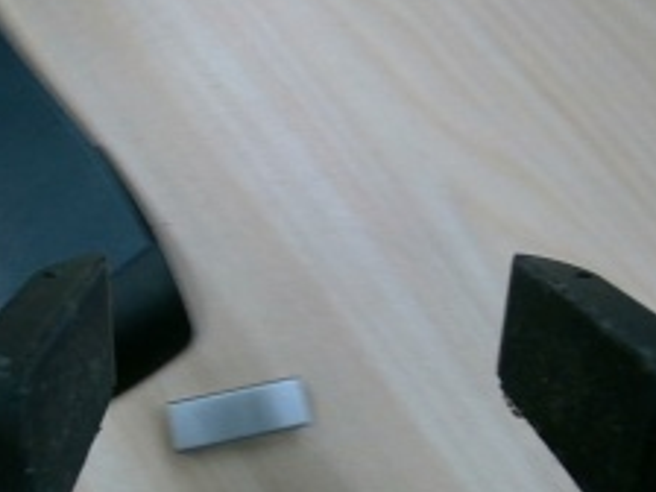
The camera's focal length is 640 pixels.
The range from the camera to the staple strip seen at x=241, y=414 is 6 in.
